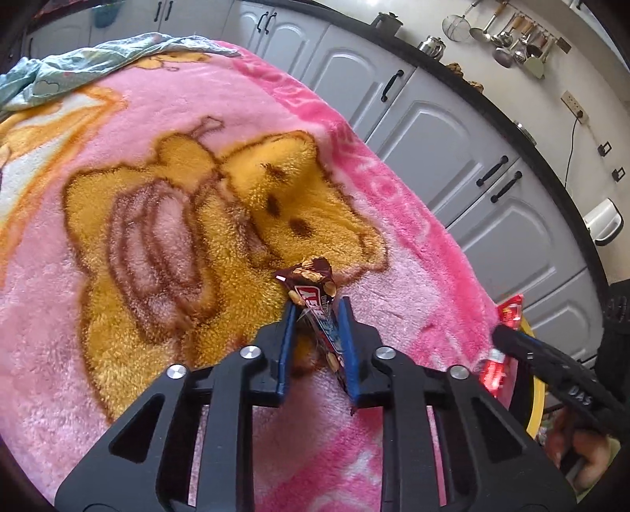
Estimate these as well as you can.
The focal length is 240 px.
direct distance the pink bear blanket at (x=165, y=165)–the brown candy bar wrapper at (x=315, y=293)	13 centimeters.
viewer distance to point (x=391, y=275)	17 centimeters.
est. distance point (x=391, y=275) to point (x=327, y=373)	9 centimeters.
